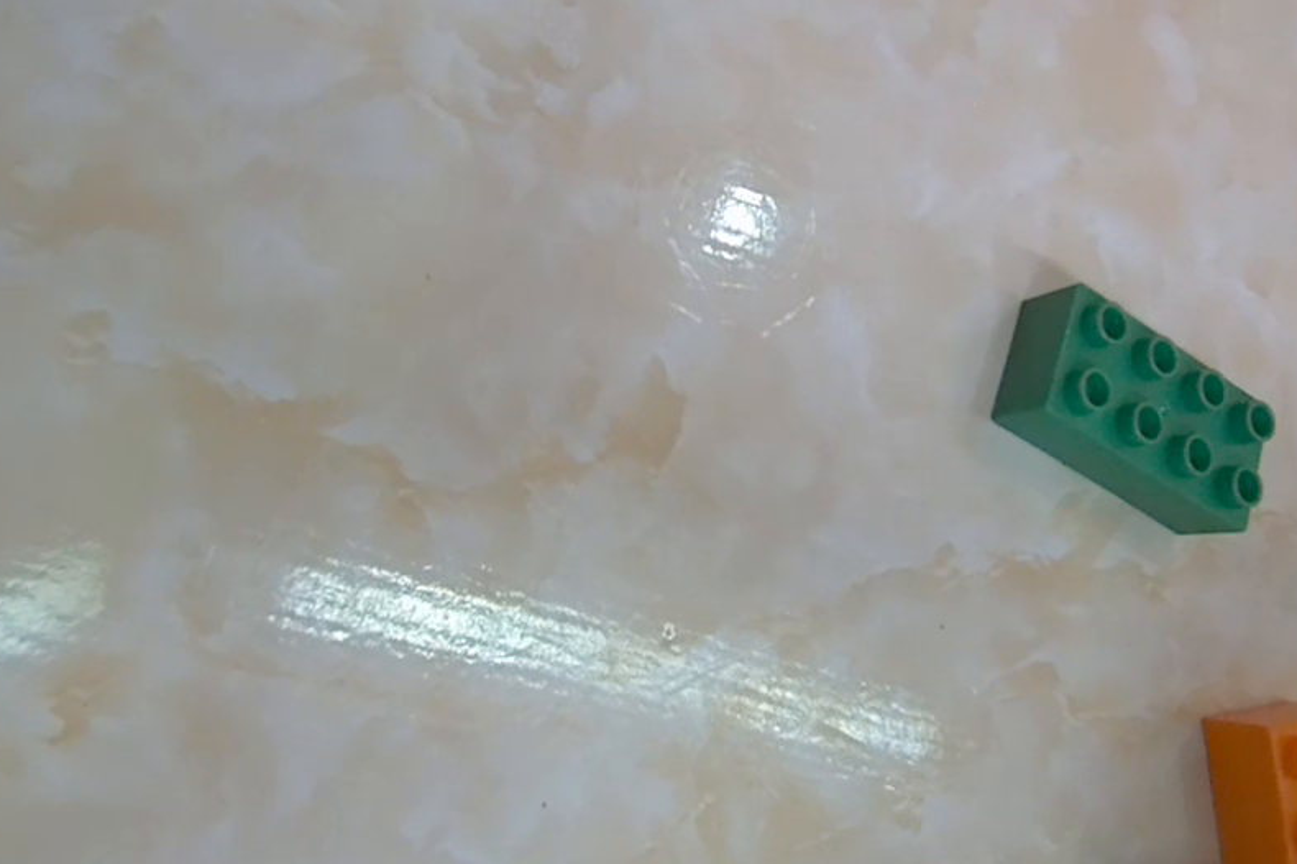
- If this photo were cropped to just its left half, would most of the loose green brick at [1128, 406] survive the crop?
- No.
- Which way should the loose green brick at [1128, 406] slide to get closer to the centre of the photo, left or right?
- Left.
